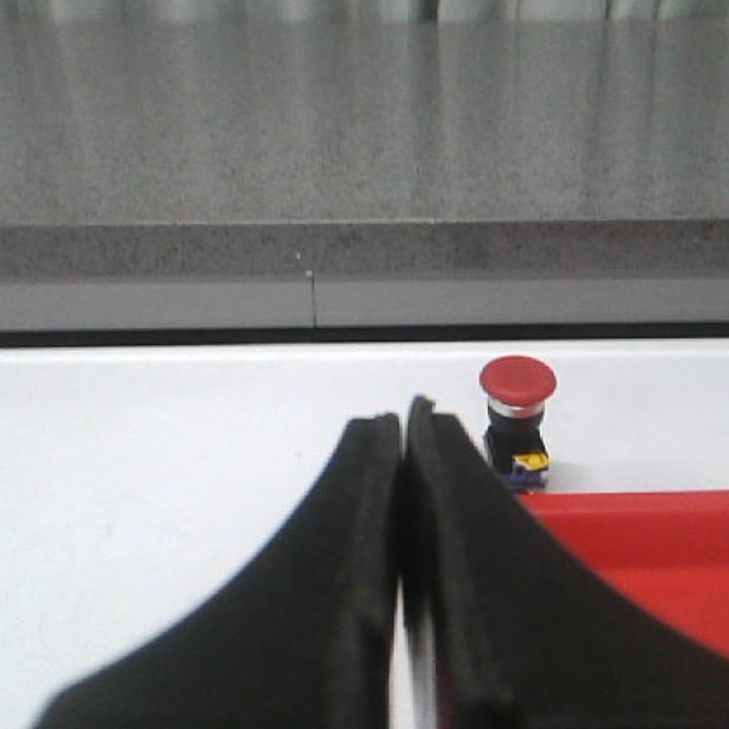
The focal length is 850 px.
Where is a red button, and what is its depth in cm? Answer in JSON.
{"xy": [516, 380], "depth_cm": 42.8}
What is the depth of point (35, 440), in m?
0.511
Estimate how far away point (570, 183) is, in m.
0.611
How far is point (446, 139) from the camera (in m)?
0.701
